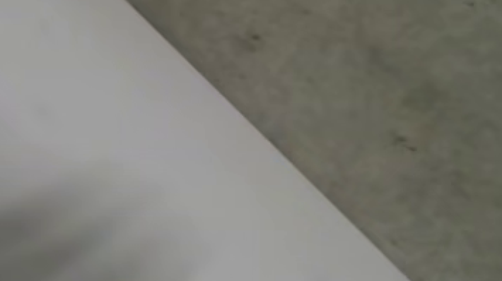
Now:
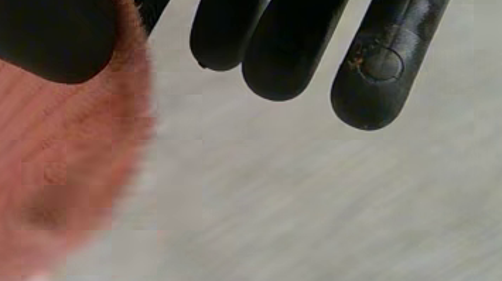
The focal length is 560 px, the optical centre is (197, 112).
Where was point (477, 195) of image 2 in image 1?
out of view
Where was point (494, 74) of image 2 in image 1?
out of view
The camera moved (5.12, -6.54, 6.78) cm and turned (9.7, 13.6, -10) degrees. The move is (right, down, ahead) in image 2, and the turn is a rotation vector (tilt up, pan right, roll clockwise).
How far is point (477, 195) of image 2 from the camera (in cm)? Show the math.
Same point in image 1: out of view, so can't triangulate
Estimated depth ≈ 56.0 cm
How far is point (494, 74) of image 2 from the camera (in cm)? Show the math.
Same point in image 1: out of view, so can't triangulate
Estimated depth ≈ 56.5 cm
